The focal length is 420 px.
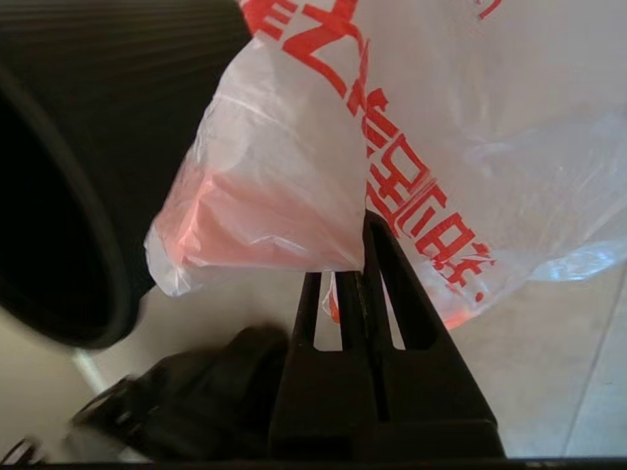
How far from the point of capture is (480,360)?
515mm

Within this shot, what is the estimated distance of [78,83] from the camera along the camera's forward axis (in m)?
0.199

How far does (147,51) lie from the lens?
9.20 inches

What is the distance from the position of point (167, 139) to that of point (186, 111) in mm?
24

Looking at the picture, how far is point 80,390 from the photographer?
1.149m

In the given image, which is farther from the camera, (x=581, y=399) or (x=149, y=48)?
(x=581, y=399)

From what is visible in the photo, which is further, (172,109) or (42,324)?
(42,324)

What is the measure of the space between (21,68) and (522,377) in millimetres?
549

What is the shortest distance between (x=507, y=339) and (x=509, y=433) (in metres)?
0.160

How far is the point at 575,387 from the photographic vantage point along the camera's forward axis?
0.474 meters

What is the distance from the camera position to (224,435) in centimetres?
48.7

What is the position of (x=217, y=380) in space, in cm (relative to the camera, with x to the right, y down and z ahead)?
(-12.5, 18.8, 54.3)

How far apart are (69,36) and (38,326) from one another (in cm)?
25.3

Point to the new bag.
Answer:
(486,130)

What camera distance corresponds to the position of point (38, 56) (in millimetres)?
190

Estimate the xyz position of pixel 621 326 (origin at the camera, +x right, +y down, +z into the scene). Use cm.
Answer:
(31.2, 9.3, 41.9)

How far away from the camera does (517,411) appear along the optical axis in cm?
52.5

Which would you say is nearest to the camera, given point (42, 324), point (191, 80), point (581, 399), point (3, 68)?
point (3, 68)
